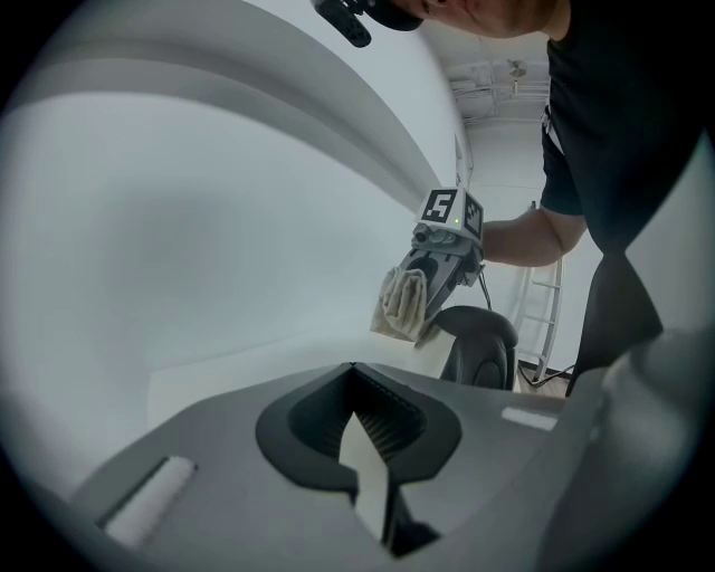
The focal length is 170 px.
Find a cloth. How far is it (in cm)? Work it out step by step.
Pixel: (398, 316)
Edge pixels: (379, 296), (425, 308)
Span in the image = sqrt((425 - 379)^2 + (308 - 296)^2) = 48 px
Real span ≈ 5.9 cm
Depth = focal length * real span / span in the image = 170 * 5.9 / 48 = 20.9 cm
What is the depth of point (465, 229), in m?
0.189
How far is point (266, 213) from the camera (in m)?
0.332
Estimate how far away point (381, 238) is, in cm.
68.6
